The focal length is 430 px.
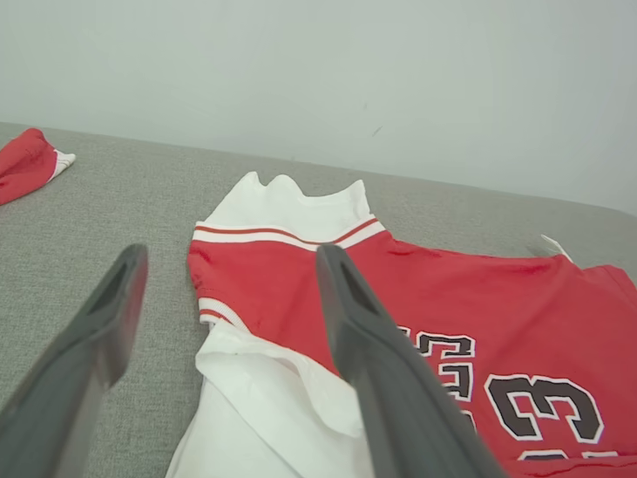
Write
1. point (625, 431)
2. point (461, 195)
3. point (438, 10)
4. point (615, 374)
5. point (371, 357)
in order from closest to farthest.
point (371, 357) → point (625, 431) → point (615, 374) → point (461, 195) → point (438, 10)

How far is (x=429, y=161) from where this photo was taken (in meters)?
0.726

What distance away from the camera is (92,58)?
1.624 ft

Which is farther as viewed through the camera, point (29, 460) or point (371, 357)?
point (371, 357)

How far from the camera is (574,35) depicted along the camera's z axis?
65.8 cm

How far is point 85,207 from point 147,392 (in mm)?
163

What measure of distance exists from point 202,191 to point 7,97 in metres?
0.371

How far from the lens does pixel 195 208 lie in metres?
0.337

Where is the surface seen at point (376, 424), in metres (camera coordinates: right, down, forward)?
(0.009, 0.030, 0.075)

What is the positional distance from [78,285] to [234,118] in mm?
411

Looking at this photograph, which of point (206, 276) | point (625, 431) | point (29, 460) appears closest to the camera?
point (29, 460)

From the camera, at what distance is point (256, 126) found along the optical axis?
61.3 cm

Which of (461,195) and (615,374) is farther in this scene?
(461,195)

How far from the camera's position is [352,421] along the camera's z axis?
0.215 meters

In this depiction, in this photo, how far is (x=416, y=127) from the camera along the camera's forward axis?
2.240 ft

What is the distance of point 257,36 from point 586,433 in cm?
51.0

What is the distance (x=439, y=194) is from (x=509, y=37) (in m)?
0.286

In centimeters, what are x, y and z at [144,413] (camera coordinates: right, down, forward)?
(-8.6, 8.8, 20.3)

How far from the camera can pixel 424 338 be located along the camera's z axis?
0.993 feet

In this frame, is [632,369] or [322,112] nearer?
[632,369]

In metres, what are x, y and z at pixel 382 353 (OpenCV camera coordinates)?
(0.011, 0.020, 0.080)

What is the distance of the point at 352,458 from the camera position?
0.679ft

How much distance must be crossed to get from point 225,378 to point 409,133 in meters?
0.561
